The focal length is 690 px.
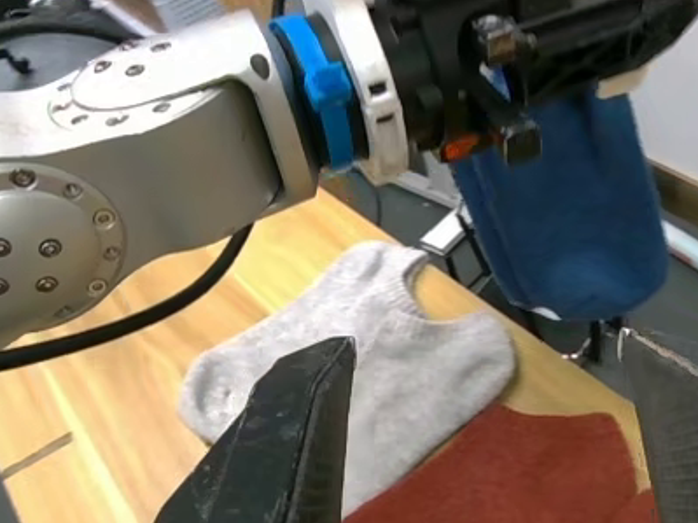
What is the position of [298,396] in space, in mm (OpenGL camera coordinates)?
(-6, -15, -79)

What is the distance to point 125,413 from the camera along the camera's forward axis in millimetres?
450

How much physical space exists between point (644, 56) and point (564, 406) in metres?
0.209

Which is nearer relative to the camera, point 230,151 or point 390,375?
point 230,151

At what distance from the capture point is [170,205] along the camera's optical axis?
20.9 centimetres

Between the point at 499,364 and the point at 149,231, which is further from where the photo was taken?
the point at 499,364

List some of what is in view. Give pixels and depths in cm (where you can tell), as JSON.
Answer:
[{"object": "light grey sock", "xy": [371, 375], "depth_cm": 41.7}, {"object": "blue sock", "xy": [571, 216]}]

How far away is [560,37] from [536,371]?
0.232 meters

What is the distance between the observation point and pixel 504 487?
349 millimetres

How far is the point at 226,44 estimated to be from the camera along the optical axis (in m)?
0.207

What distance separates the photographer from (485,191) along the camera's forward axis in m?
0.336

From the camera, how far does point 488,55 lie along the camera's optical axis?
209 mm

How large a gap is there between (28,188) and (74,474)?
0.960 feet

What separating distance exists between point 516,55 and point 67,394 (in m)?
0.385

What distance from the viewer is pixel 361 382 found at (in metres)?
0.415

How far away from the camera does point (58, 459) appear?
0.438m

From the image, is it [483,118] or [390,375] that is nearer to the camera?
[483,118]

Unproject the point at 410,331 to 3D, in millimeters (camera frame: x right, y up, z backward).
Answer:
(39, -44, -427)
